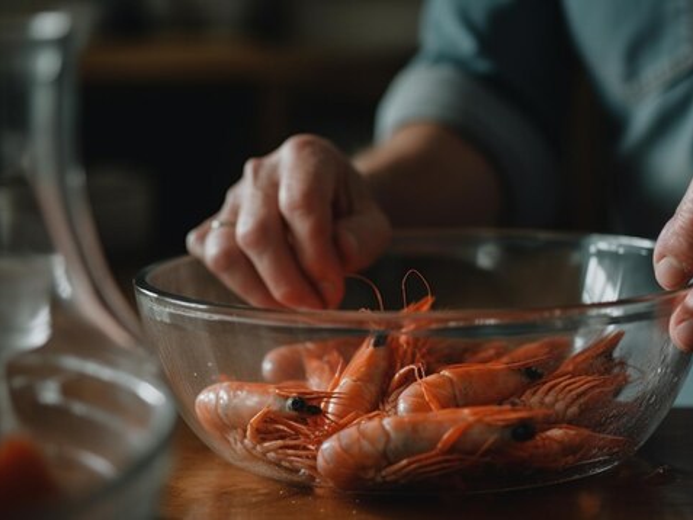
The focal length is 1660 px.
Prompt: Would a ruler show the cooked shrimp at x=422, y=445 as wider than 1.3cm?
A. Yes
B. No
Response: A

Prompt: Tell me the actual length of the glass bowl at x=427, y=365.
A. 46.5cm
B. 23.7cm
C. 12.1cm
Response: B

